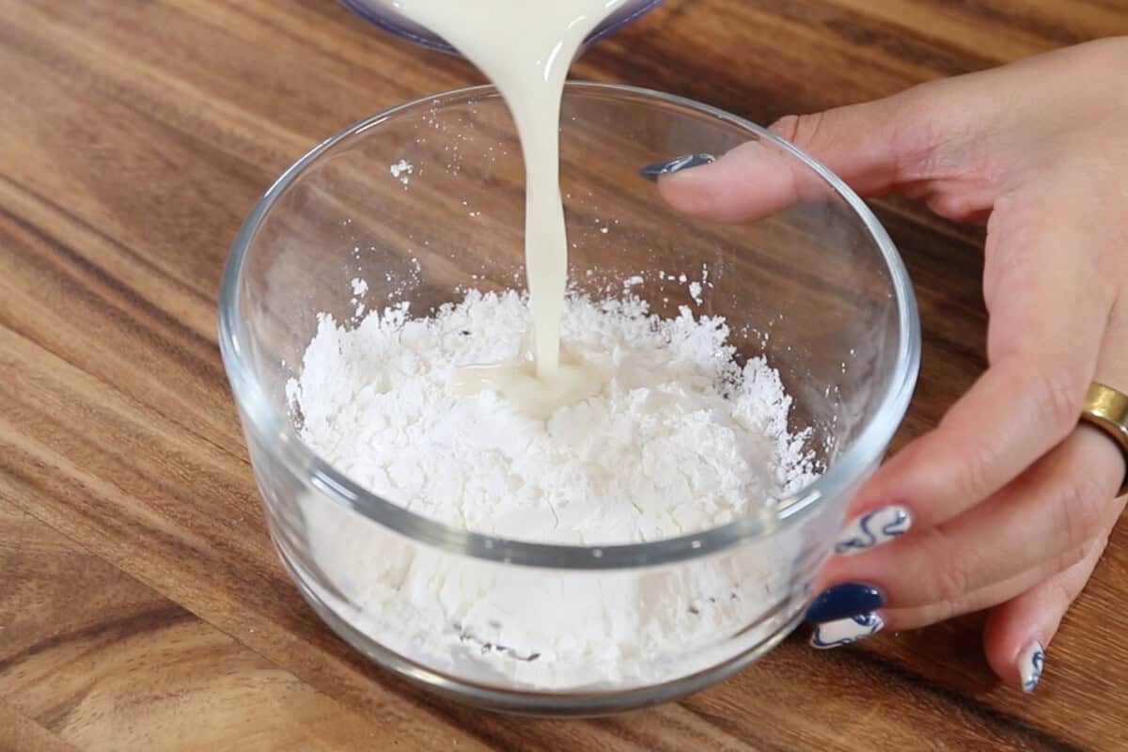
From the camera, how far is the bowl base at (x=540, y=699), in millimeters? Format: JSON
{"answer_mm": 440}

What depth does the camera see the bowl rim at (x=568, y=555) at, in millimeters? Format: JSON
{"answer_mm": 401}

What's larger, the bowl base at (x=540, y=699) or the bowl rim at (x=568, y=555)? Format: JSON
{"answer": "bowl rim"}

